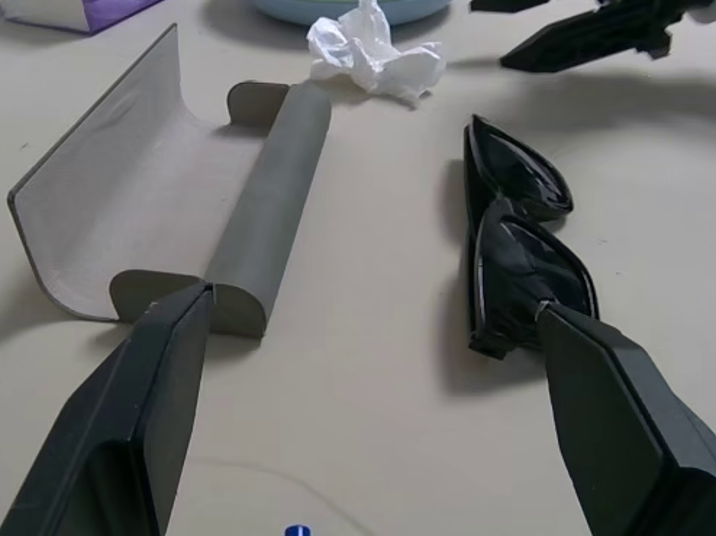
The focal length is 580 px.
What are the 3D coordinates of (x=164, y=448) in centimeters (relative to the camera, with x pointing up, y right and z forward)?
(-2.9, -3.1, 8.8)

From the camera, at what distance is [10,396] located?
192 mm

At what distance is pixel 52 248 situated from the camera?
0.21 meters

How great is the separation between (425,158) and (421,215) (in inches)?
1.94

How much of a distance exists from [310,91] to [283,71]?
0.290 feet

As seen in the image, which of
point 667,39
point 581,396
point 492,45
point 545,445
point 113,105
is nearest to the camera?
point 581,396

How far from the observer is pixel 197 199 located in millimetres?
276

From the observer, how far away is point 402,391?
202 millimetres

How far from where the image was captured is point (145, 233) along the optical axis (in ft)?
0.84

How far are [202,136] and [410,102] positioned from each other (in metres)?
0.13

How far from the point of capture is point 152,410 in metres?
0.08

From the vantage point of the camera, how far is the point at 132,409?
0.08m

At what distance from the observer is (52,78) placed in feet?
1.21

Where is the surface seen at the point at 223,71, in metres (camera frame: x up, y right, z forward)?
(0.130, -0.089, 0.379)

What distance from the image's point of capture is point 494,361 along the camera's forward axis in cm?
21.4

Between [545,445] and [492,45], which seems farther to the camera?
[492,45]

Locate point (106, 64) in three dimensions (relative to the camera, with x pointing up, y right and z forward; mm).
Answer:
(139, -172, 384)

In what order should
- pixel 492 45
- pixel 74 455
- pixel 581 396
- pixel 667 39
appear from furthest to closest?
pixel 492 45 > pixel 667 39 > pixel 581 396 > pixel 74 455

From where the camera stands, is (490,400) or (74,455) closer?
(74,455)

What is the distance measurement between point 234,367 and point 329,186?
0.385 ft

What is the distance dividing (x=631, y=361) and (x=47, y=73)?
40.1cm

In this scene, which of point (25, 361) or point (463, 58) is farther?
point (463, 58)
